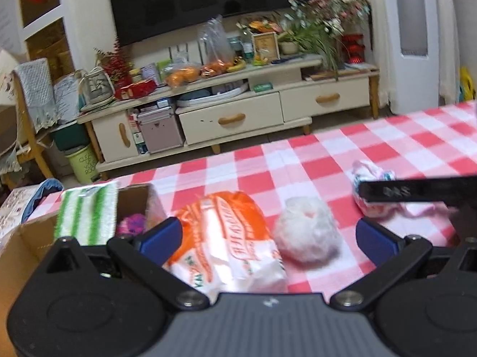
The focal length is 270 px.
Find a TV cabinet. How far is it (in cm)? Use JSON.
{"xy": [236, 106], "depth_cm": 132.6}
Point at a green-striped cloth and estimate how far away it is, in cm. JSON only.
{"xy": [87, 211], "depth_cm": 20.0}
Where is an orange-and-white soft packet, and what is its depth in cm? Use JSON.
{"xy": [229, 246], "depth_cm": 20.4}
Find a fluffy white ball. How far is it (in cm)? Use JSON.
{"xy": [306, 236], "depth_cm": 23.3}
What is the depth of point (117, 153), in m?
1.348
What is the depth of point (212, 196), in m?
0.262
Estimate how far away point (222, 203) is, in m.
0.259
